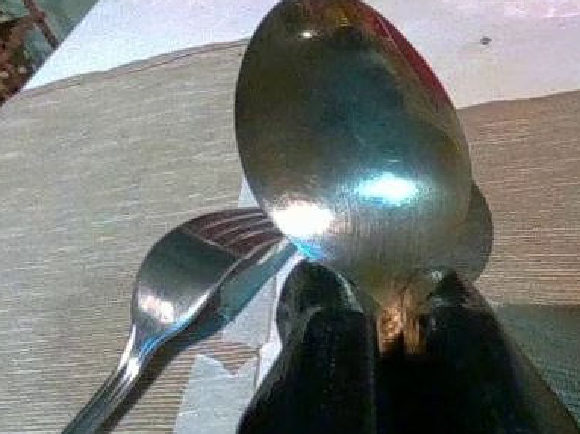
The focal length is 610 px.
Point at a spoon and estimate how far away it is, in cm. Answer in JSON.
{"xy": [350, 130], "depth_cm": 10.4}
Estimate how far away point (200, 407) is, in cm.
13.7
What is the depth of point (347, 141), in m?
0.103
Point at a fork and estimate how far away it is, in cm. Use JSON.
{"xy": [185, 272], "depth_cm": 15.4}
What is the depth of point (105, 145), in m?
0.240
